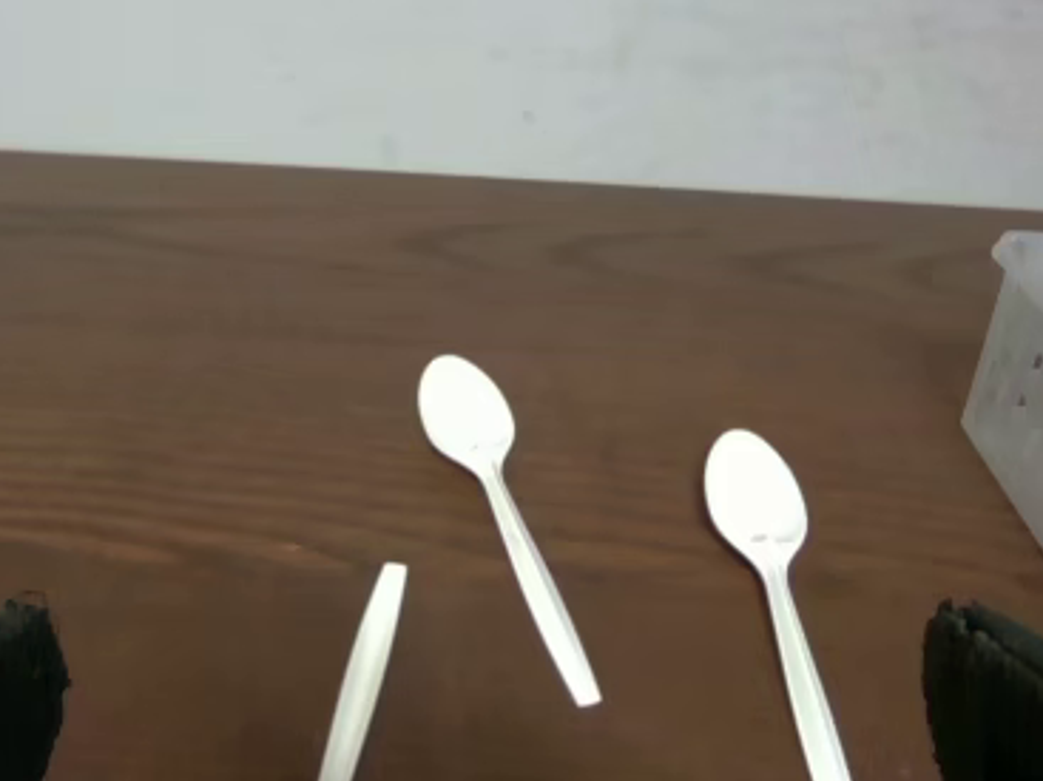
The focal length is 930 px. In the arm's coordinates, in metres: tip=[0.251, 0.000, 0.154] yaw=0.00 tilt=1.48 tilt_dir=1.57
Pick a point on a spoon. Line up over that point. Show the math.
Spoon: at (751, 492)
Spot straight below the gripper: below the image
Gap right in the image ≈ 0.114 m
Gap up in the image ≈ 0.206 m
Image right, in the arm's axes = (cos(yaw), sin(yaw)) = (cos(0.00), sin(0.00)) = (1.000, 0.000)
Image up, in the arm's axes = (-sin(yaw), cos(yaw)) = (0.000, 1.000)
Move = gap right · image right + gap up · image up = 0.114 · (1.000, 0.000) + 0.206 · (0.000, 1.000) = (0.114, 0.206) m
New position = tip + move = (0.251, 0.000) + (0.114, 0.206) = (0.365, 0.206) m
Length of the move = √(0.114² + 0.206²) = 0.235 m
Lined up already (within 0.02 m)? 0.235 ≥ 0.02, so no
